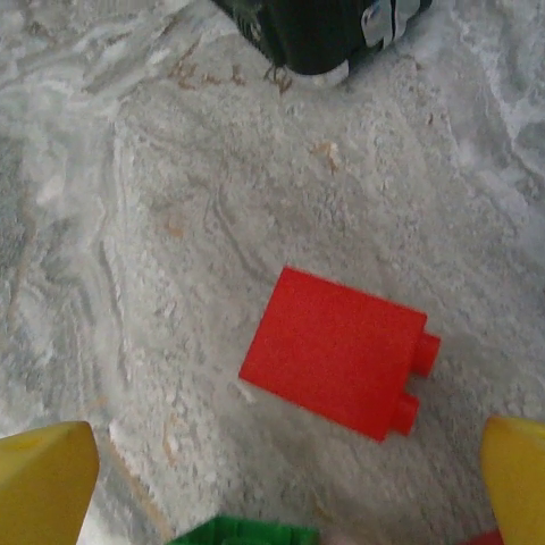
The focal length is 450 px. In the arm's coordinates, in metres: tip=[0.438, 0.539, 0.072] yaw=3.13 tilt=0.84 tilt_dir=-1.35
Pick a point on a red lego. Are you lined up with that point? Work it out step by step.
Red lego: at (336, 349)
Where the gripper would land if lowered straight down: (325, 441)
Offset right in the picture ≈ 0.010 m
Offset up in the picture ≈ 0.021 m
Picture right, in the arm's axes = (cos(yaw), sin(yaw)) = (cos(3.13), sin(3.13)) = (-1.000, 0.012)
Picture up, in the arm's axes = (-sin(yaw), cos(yaw)) = (-0.012, -1.000)
Move = offset right × picture right + offset up × picture up = 0.010 × (-1.000, 0.012) + 0.021 × (-0.012, -1.000) = (-0.010, -0.021) m
Goal = tip + move = (0.438, 0.539) + (-0.010, -0.021) = (0.428, 0.518) m
Length of the move = √((-0.010)² + (-0.021)²) = 0.023 m
Lined up (within 0.02 m)? 0.023 ≥ 0.02, so no
